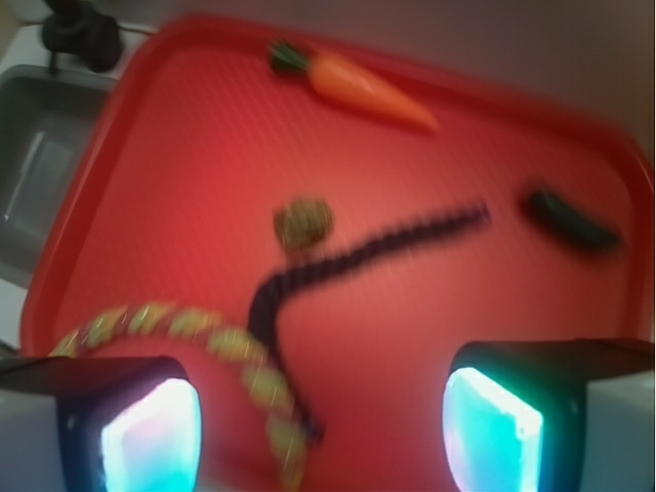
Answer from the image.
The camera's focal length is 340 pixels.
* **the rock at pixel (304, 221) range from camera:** 0.207 m
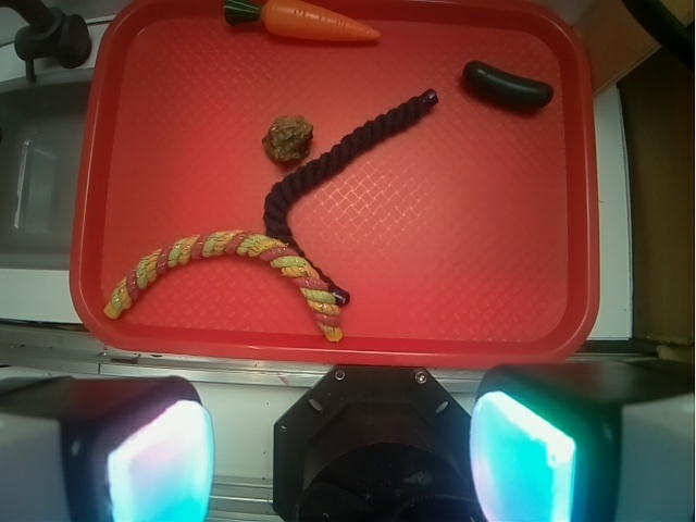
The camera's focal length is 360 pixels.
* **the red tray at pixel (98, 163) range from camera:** 0.290 m
